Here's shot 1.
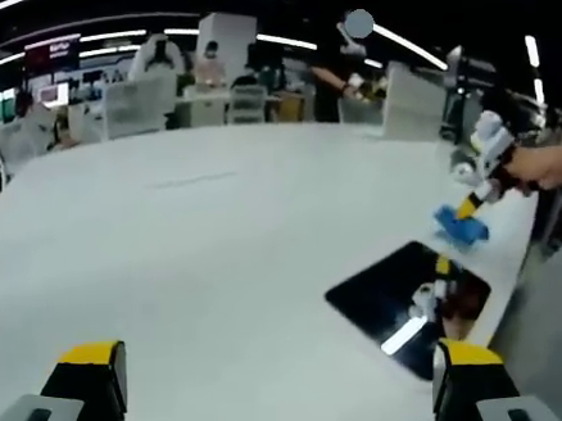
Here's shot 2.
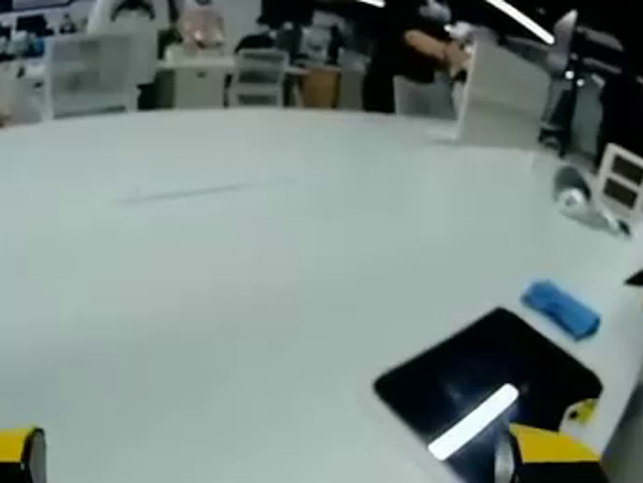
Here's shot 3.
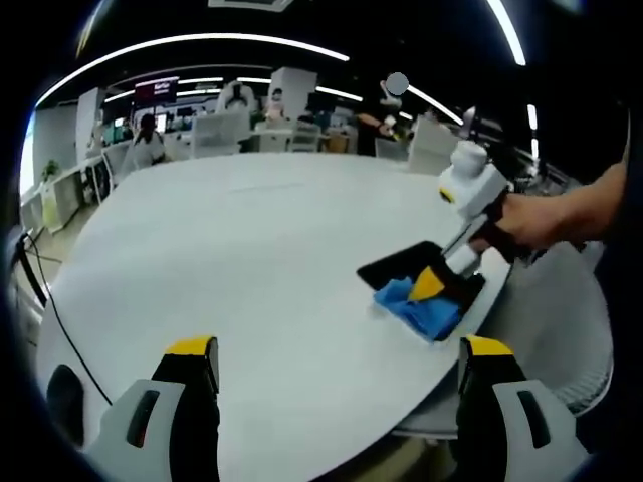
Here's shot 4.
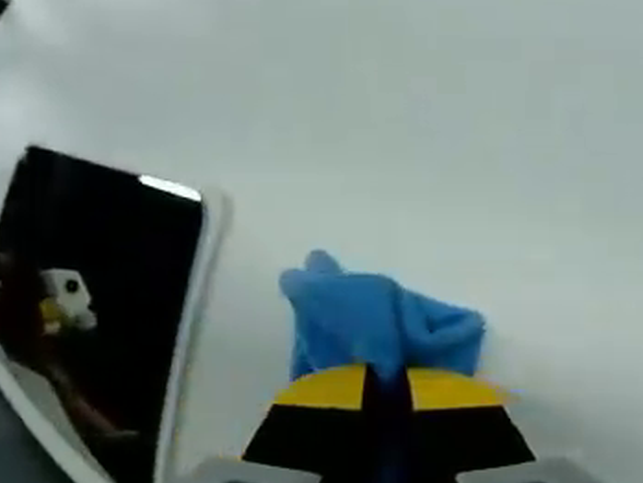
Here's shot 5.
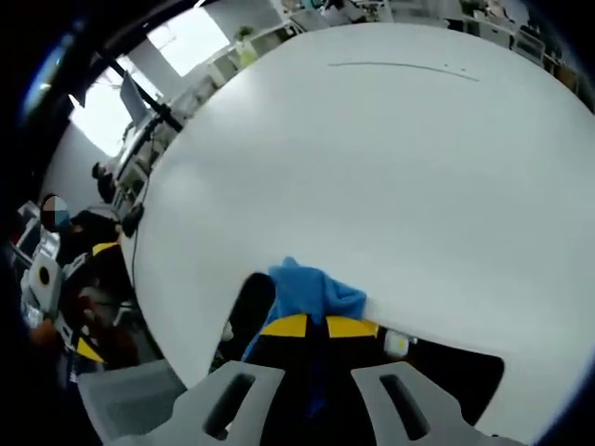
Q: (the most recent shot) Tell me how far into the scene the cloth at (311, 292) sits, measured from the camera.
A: 11.2cm.
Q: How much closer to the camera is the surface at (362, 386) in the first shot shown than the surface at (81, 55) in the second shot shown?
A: 130.5cm.
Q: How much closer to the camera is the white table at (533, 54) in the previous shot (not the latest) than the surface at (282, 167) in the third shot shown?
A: 68.6cm.
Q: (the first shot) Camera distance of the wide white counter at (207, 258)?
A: 34.2cm.
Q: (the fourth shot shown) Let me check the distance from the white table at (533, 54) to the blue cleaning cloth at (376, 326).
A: 12.5cm.
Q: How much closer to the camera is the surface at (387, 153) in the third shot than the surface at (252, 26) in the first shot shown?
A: 257.2cm.
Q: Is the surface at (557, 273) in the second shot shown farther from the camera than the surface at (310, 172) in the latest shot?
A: Yes.
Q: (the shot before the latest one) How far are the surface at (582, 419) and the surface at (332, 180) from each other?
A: 12.5cm.
